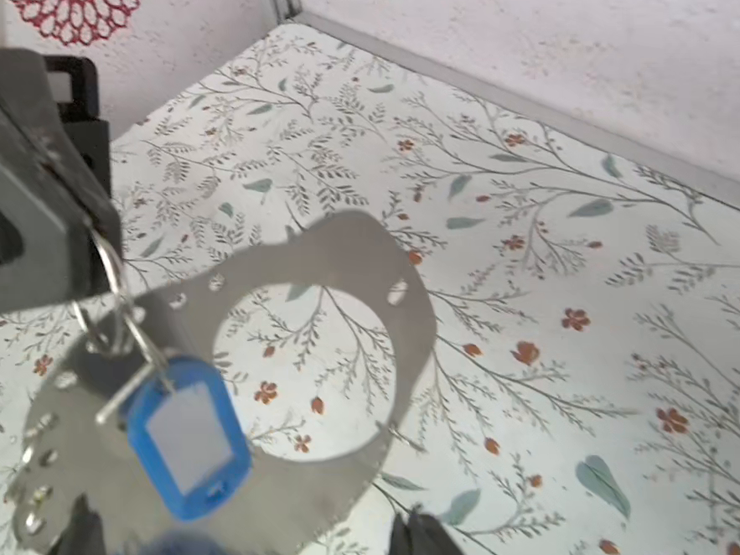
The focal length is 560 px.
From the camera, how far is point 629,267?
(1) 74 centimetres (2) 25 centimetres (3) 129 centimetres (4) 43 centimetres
4
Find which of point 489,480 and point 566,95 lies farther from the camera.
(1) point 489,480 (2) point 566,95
2
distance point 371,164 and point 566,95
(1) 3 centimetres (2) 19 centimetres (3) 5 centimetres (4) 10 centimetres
2
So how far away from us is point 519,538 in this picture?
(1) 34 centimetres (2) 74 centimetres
1
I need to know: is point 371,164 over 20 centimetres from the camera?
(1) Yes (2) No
1
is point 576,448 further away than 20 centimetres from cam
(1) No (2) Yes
2
